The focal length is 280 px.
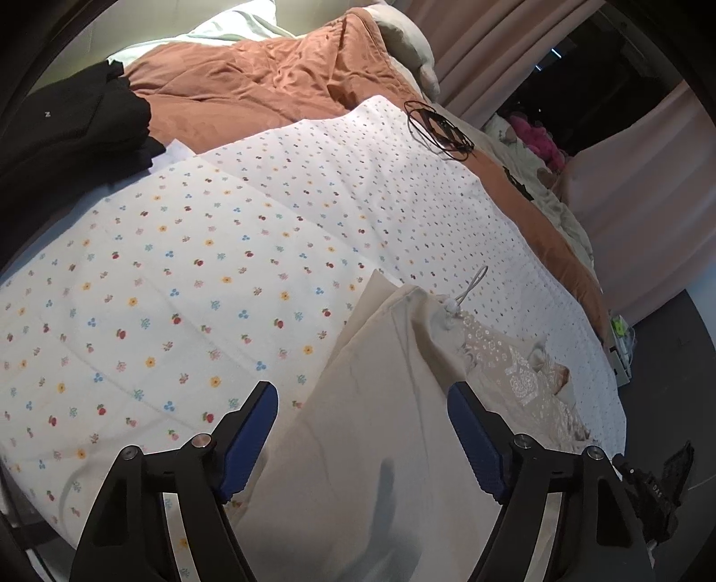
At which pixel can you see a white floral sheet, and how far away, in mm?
(178, 278), 170 mm

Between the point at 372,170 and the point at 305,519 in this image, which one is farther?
the point at 372,170

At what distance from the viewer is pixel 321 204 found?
300 millimetres

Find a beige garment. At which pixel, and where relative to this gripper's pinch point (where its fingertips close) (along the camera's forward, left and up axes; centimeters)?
(376,439), offset (4.1, -1.2, -5.2)

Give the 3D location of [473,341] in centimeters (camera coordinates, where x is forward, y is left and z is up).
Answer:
(28.6, -12.7, -3.4)

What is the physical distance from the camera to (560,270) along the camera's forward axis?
0.632m

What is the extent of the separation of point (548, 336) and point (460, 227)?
0.277 metres

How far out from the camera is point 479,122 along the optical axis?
1.075 metres

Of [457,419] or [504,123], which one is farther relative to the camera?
[504,123]

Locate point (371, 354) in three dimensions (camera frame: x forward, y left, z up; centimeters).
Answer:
(19.8, -0.9, -3.2)

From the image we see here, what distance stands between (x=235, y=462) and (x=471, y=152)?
2.640 feet

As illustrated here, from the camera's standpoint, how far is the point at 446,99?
1048mm

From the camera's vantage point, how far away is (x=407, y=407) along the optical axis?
19.2cm

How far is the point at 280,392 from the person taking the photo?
173 millimetres

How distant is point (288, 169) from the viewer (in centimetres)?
30.6

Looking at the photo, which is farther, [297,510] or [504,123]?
[504,123]

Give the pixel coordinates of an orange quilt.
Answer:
(251,80)

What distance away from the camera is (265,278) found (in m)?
0.208

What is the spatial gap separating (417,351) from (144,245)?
241 mm

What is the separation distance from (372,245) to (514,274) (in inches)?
13.24
